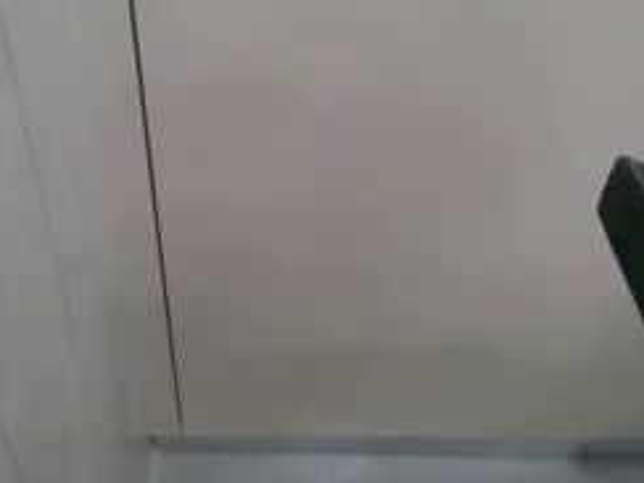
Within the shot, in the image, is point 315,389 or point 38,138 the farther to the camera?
point 315,389

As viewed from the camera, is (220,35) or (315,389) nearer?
(220,35)

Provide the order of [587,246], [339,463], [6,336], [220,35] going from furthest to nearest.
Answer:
[339,463] → [587,246] → [220,35] → [6,336]

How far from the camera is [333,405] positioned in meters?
0.66

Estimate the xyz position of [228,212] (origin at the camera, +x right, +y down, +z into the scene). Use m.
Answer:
(-0.056, -0.017, 0.499)

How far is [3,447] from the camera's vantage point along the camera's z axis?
1.021ft

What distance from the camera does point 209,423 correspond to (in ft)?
2.21

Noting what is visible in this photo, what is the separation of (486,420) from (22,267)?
45.4 cm

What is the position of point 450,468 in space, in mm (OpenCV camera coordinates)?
(106, 194, 756)

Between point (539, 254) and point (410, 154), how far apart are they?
0.409ft

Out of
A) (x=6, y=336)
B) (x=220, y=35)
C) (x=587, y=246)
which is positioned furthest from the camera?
(x=587, y=246)

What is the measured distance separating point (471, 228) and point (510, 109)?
89mm

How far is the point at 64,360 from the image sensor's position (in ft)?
1.32

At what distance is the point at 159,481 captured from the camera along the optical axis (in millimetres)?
708

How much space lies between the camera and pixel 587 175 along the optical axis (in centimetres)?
50.9

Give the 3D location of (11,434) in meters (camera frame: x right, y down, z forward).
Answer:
(-0.120, 0.074, 0.322)

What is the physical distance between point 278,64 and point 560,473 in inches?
19.42

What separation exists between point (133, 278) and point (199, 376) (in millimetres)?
117

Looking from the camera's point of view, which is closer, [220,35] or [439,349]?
[220,35]

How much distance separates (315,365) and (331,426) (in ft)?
0.28

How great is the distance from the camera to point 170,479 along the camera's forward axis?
712mm

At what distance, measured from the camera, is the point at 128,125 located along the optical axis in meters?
0.45

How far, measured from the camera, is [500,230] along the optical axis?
53.4cm
